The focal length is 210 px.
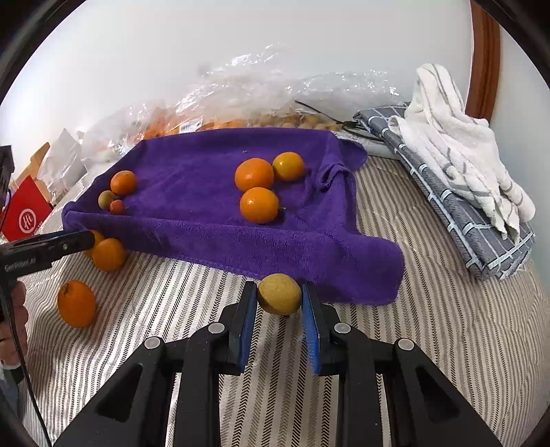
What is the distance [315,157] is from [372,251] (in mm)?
164

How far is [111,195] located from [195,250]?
18.4 cm

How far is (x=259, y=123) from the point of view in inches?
13.06

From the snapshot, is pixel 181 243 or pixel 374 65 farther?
pixel 374 65

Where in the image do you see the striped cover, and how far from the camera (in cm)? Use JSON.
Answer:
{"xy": [429, 344], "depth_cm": 10.6}

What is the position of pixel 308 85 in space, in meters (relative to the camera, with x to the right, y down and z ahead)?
(0.047, -0.232, 0.271)

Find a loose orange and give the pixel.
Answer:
(76, 302)

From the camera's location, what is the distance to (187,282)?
0.500 feet

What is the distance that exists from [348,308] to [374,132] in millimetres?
276

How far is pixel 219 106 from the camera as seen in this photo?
13.54 inches

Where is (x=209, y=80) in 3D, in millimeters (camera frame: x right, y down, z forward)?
(-144, -315, 339)

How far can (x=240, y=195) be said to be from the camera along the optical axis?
21.5 cm

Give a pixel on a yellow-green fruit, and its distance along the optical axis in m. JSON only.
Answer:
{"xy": [278, 293], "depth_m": 0.107}

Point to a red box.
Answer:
(25, 217)

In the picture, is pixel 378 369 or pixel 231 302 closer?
pixel 378 369

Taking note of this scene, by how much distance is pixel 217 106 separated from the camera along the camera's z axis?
1.130 feet

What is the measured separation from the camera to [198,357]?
0.06 metres

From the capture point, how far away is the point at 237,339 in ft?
0.24

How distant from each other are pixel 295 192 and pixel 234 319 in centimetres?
15.4

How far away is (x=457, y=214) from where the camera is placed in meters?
0.15

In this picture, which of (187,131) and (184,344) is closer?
(184,344)
